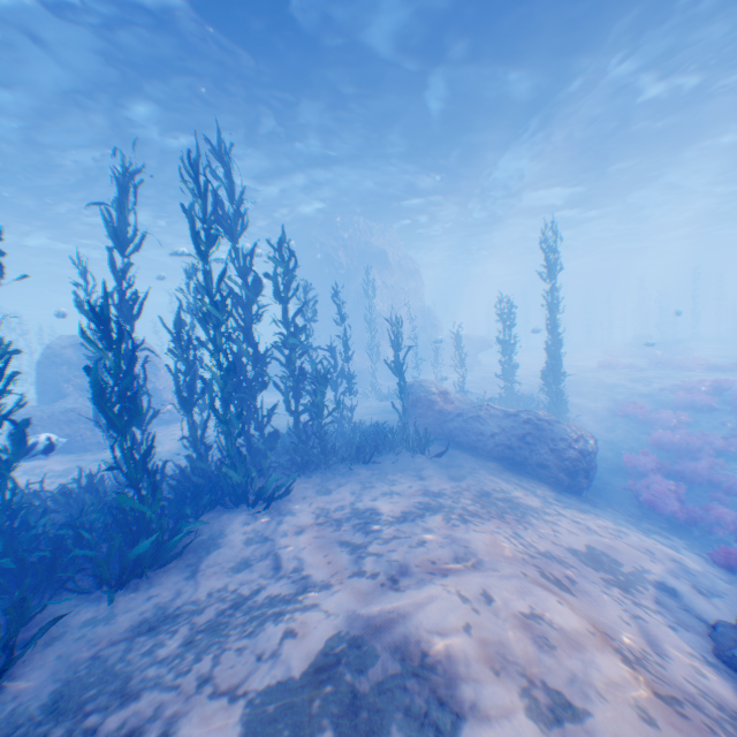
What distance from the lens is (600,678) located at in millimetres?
2916

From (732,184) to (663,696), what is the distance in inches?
1541

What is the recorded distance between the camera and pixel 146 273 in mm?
42031

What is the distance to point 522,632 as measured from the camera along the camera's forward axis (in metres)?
3.20

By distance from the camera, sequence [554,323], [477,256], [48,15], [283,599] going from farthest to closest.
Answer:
[477,256]
[554,323]
[48,15]
[283,599]

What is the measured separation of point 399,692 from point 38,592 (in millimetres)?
6165

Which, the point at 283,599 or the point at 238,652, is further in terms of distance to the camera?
the point at 283,599

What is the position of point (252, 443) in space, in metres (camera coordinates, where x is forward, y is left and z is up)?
(9.41, 2.96, -1.93)

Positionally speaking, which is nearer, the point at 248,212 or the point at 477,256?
the point at 248,212

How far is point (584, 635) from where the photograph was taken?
3.46m

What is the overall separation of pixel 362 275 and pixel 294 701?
27373 mm

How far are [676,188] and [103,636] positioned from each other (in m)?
38.9

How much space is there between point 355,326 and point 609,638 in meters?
27.7

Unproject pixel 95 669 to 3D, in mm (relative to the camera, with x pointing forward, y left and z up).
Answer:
(3951, 2933, -3229)

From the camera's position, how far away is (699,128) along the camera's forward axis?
61.7ft

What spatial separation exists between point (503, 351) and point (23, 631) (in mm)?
17320

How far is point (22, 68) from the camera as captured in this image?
11.5 meters

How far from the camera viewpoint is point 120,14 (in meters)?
9.96

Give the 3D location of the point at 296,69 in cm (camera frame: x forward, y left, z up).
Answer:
(1250, 244, 1014)

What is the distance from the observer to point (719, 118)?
17.9 m

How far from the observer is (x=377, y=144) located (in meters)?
17.8

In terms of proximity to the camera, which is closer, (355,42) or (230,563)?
(230,563)

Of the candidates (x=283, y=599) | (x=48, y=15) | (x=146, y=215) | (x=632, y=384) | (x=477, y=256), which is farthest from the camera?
(x=477, y=256)
